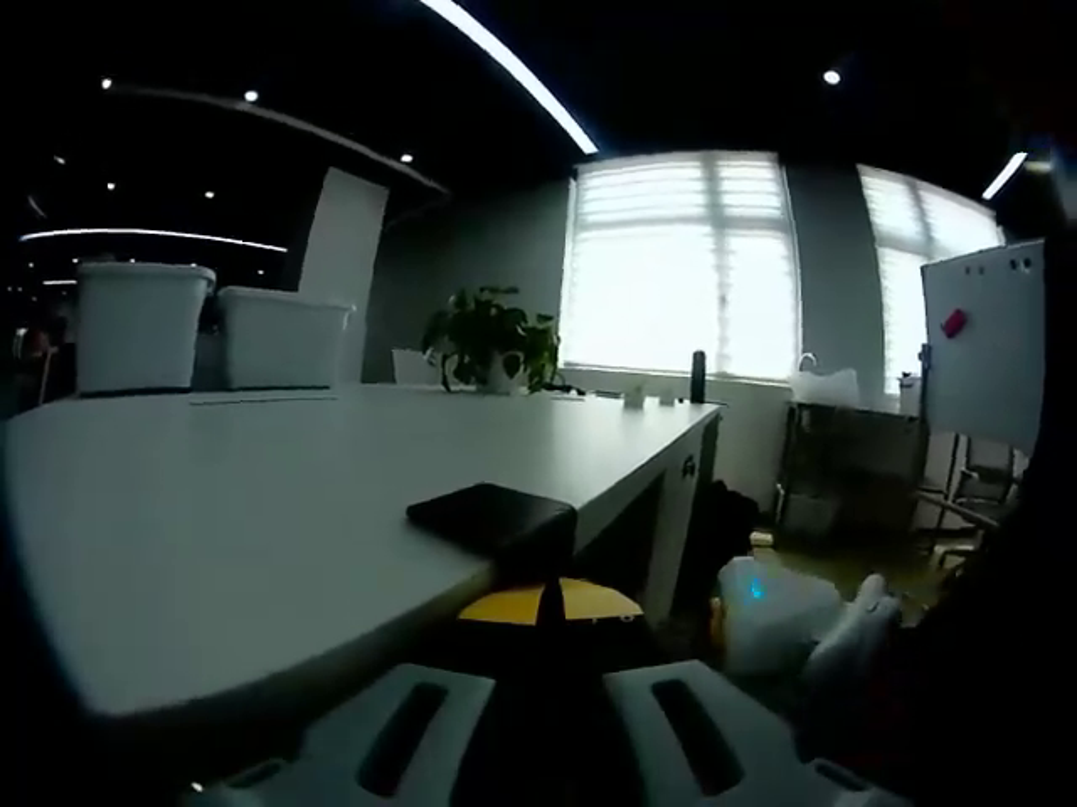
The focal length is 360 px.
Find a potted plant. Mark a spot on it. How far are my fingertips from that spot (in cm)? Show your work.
Where the fingertips would meet: pixel (542, 546), depth ≈ 12.4 cm
Potted plant: pixel (488, 343), depth ≈ 97.4 cm
Forward = object depth - fingertip depth = 97.4 - 12.4 = 85.0 cm
Right of the fingertips ≈ -16.7 cm
Down from the fingertips ≈ -23.4 cm
Total distance = sqrt(forward^2 + right^2 + down^2) = sqrt(85.0^2 + (-16.7)^2 + (-23.4)^2) = 89.7 cm
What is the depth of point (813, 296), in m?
1.754
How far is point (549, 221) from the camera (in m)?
2.669
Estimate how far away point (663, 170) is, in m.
2.212
